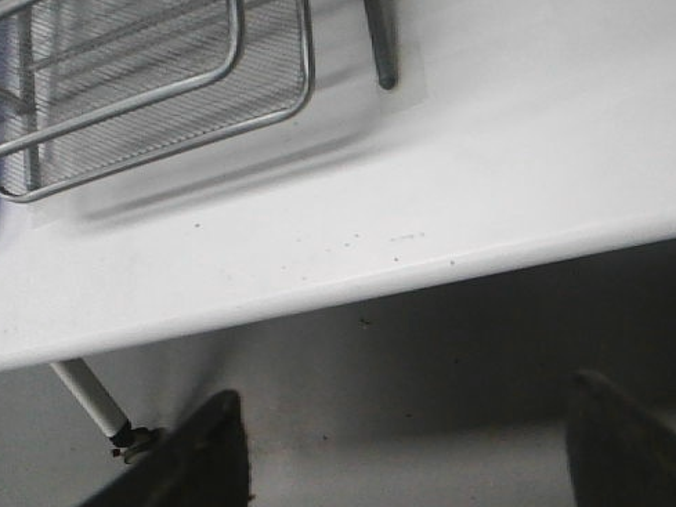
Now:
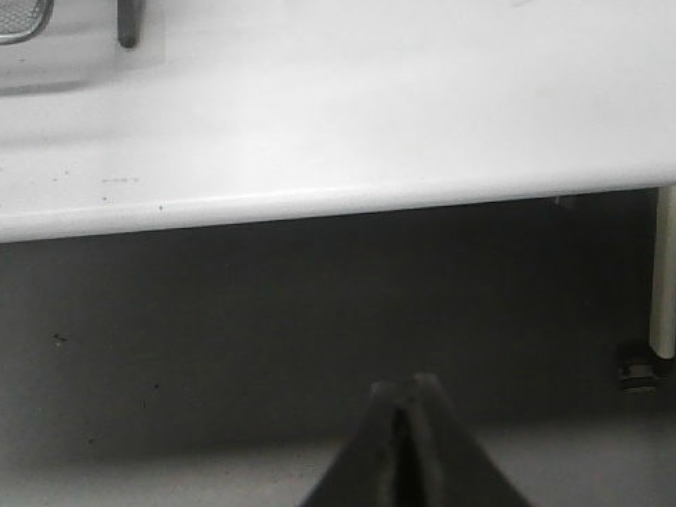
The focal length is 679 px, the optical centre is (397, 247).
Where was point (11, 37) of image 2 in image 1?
[284, 113]
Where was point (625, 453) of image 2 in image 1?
out of view
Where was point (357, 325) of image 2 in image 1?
[656, 282]
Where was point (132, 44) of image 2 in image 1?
[392, 85]
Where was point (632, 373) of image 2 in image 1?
out of view
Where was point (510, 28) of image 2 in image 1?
out of view
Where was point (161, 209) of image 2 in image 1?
[452, 262]
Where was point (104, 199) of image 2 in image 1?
[395, 259]
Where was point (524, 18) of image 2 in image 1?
out of view
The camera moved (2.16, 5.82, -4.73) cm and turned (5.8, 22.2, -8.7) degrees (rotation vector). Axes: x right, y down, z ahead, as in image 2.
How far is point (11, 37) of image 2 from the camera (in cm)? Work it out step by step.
In image 1: (284, 113)
Lens distortion: small
With the camera's turn undone = (284, 113) rotated by (-5.8, -22.2, 8.7) degrees = (5, 130)
Disparity in y = 130 − 37 = 93 px
Pixels from centre = 130 − 247 = -117 px
Depth = (focal length × move down − pixels from centre × move ahead) / disparity = (679 × 5.82 − (-117) × (-4.73)) / 93 = (3951.78 − 553.41) / 93 = 3398.37 / 93 = 36.5 cm
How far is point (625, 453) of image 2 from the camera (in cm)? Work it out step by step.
In image 1: out of view, so can't triangulate
Estimated depth ≈ 103.5 cm
